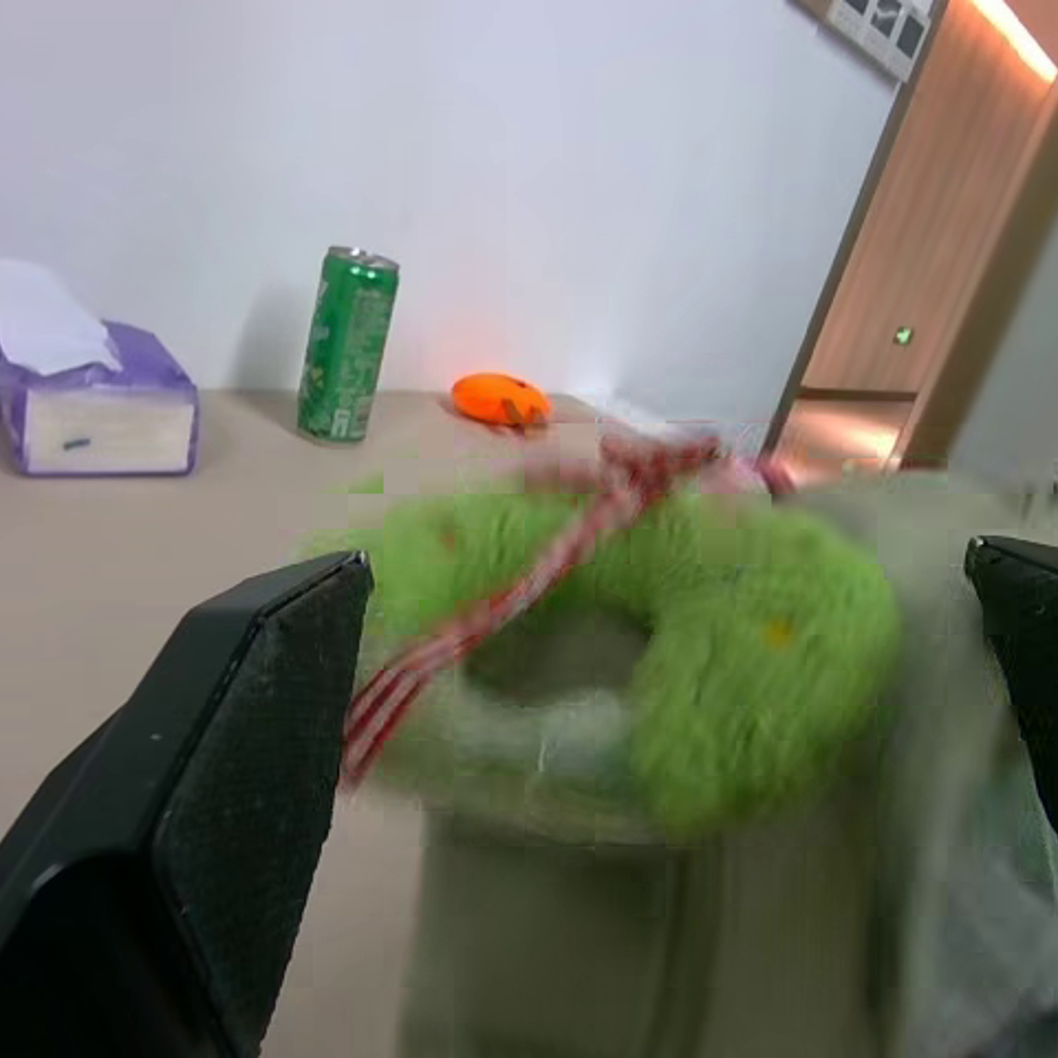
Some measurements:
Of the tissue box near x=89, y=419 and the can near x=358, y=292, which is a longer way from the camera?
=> The can
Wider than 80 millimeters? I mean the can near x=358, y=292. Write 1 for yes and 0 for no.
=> 0
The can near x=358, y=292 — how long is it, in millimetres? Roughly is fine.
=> ~141 millimeters
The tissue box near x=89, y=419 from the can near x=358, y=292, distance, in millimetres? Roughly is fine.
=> ~207 millimeters
